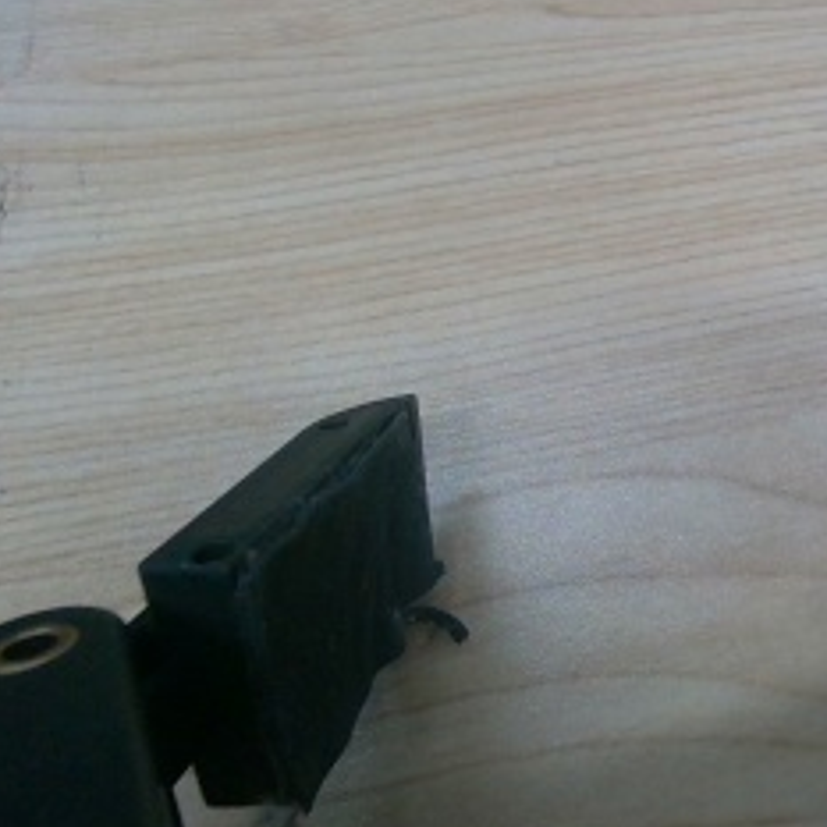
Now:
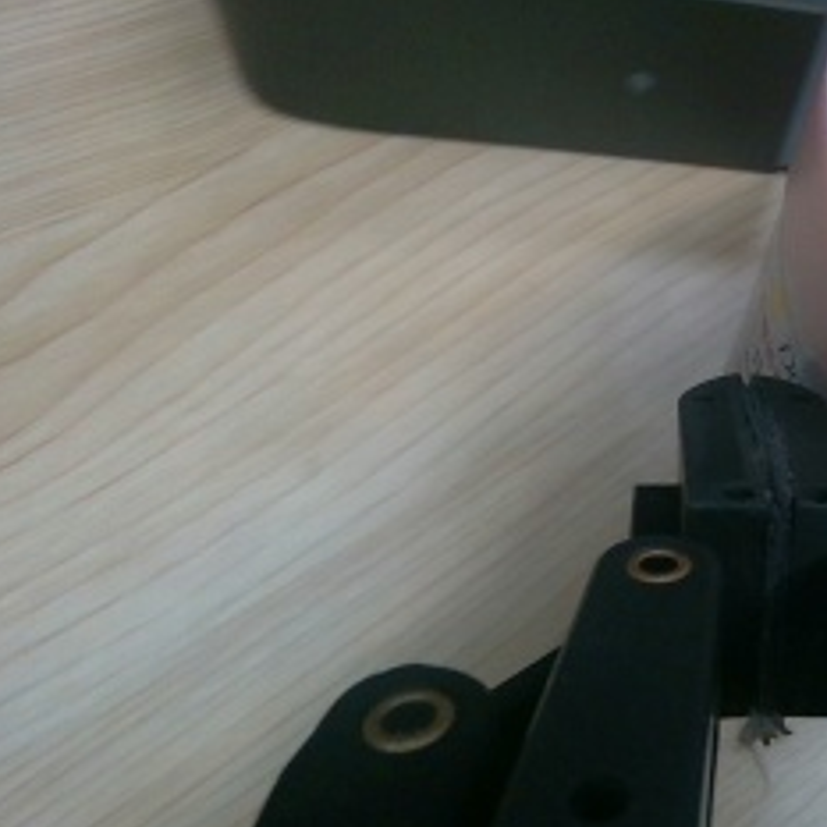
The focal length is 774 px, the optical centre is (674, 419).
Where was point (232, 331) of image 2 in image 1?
out of view
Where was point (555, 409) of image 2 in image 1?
out of view
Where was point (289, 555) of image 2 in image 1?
out of view
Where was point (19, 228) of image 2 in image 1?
out of view
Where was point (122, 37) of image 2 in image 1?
out of view
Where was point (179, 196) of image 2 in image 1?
out of view
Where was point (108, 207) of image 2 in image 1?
out of view
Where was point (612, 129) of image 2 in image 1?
out of view
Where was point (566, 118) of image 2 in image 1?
out of view
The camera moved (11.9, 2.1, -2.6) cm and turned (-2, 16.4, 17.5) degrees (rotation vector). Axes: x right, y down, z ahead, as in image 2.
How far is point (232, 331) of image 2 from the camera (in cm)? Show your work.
Same point in image 1: out of view, so can't triangulate
Depth by eye ≈ 13.8 cm
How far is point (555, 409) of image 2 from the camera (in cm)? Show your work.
Same point in image 1: out of view, so can't triangulate
Depth by eye ≈ 13.9 cm
